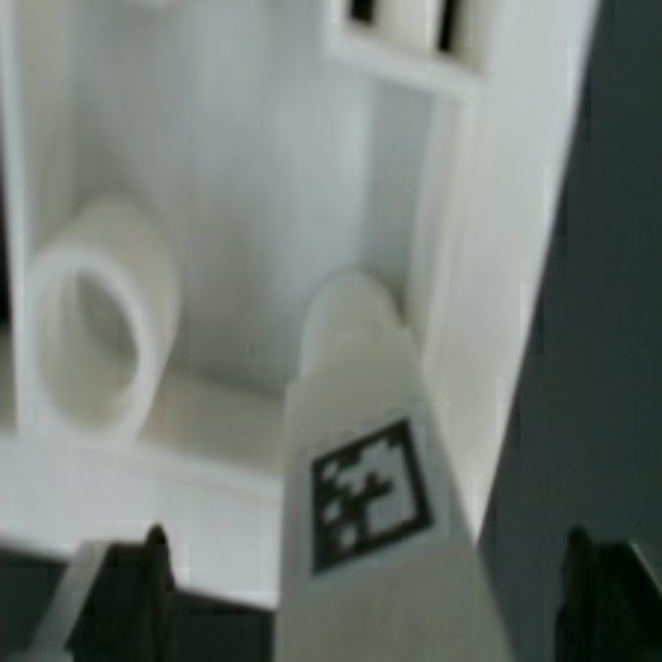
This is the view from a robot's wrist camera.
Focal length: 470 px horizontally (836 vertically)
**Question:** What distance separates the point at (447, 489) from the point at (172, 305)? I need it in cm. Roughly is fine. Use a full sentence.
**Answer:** The actual distance between the point at (447, 489) and the point at (172, 305) is close to 9 centimeters.

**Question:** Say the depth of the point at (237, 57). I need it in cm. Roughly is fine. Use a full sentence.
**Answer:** The estimated depth of the point at (237, 57) from the camera is 12 centimeters.

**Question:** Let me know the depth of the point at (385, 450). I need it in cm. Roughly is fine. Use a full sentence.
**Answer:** The point at (385, 450) appears at a camera distance of 9 centimeters.

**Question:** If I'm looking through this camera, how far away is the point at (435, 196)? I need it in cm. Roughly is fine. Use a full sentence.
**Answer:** Looking through the camera, the point at (435, 196) is about 12 centimeters away.

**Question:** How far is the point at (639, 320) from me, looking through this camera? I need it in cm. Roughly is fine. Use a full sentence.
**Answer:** The camera is separated from the point at (639, 320) by 15 centimeters.

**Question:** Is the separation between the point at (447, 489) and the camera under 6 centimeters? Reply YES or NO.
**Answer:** NO

